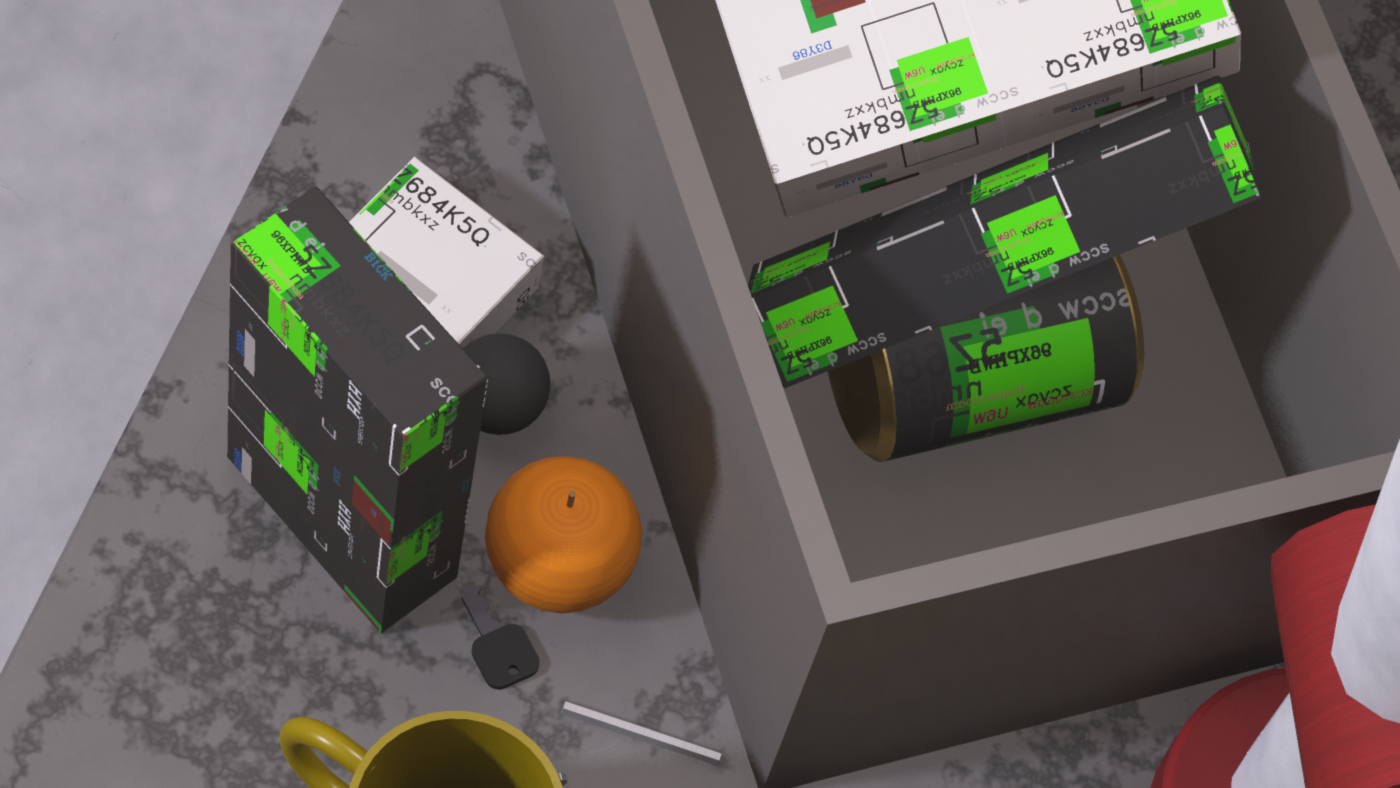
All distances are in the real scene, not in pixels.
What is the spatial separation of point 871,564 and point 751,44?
0.716 ft

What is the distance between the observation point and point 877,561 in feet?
4.82

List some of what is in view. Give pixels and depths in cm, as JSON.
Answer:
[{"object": "box", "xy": [350, 408], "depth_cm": 130.3}]

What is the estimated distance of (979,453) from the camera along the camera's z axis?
4.907 ft

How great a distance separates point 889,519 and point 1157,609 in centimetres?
14.8

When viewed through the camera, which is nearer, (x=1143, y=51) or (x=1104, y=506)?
(x=1143, y=51)

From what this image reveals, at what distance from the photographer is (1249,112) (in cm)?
146.3

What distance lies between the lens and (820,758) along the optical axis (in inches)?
55.30

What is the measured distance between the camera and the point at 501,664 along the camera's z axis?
1431mm

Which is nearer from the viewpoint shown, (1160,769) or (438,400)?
(438,400)

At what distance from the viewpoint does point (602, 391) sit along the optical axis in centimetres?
149.1

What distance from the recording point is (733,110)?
155.2cm

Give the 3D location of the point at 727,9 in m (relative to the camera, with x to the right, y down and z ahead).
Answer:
(0.010, -0.143, 1.391)

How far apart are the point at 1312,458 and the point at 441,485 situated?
0.36 meters

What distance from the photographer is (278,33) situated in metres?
2.62

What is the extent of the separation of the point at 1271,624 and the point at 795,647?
0.691 ft

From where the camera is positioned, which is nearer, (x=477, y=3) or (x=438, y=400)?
(x=438, y=400)

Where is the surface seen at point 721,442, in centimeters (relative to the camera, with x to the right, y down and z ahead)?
(0.8, 1.8, 136.1)
